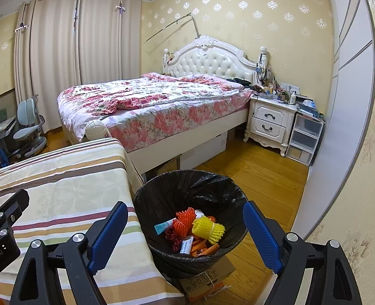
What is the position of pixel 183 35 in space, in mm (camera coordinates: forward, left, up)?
(2361, 65, 2031)

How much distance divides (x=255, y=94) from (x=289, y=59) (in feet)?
2.32

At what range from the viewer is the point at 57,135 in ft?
7.00

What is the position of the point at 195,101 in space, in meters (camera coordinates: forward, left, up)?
(1.110, -0.054, 0.350)

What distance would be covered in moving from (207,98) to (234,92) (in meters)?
0.44

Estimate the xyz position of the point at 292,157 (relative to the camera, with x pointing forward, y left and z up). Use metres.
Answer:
(1.583, -1.159, -0.041)

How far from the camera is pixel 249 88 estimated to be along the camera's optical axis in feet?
5.69

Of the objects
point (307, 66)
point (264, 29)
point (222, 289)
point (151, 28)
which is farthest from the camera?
point (151, 28)

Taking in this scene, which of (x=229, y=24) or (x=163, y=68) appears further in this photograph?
(x=163, y=68)

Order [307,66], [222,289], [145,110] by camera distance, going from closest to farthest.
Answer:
[222,289], [145,110], [307,66]

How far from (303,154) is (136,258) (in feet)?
6.09

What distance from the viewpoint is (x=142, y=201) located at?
1.237 ft

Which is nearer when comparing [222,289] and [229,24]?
[222,289]

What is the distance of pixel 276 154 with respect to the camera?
166.5 cm

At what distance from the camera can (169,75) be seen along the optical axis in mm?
2769

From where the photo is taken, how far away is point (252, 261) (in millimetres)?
692

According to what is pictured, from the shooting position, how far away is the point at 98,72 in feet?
7.90

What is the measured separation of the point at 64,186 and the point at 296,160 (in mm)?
1944

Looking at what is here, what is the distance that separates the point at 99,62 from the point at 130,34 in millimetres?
852

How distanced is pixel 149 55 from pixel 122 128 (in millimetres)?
3031

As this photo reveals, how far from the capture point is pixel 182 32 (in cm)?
235.1

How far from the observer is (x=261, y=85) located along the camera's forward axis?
165.6cm

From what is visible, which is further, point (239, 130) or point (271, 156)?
point (239, 130)
